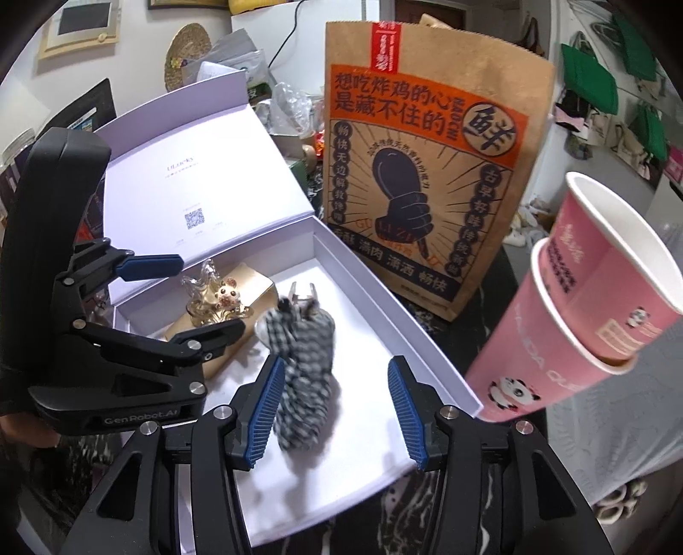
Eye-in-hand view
Along the optical axis, the spot at pixel [428, 140] lies beyond the spot at pixel [211, 423] by 7.2 cm.
A straight line from the spot at pixel [533, 179] to the spot at pixel [245, 364] would be 199.9 cm long.
Between the spot at pixel [533, 179] and the spot at pixel [365, 513], the one more in the foreground is the spot at pixel [365, 513].
Measured from the camera, the spot at pixel [478, 90] is 9.8 cm away.
